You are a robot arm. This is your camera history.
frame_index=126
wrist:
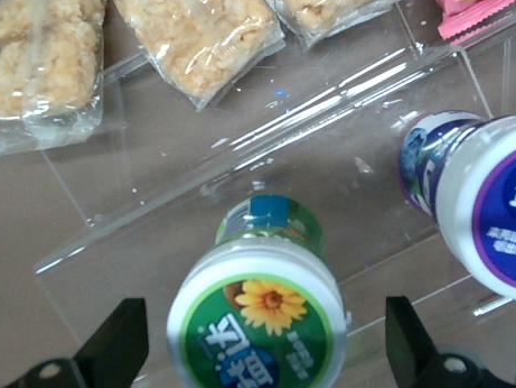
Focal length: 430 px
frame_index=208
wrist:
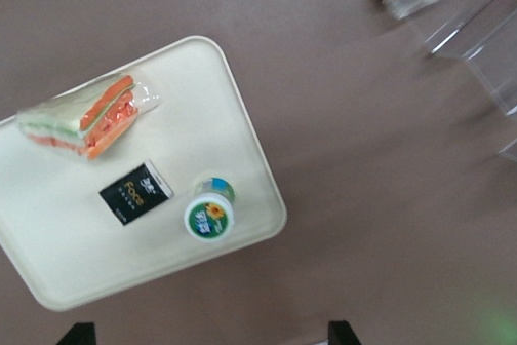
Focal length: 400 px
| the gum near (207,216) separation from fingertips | 11.2 inches |
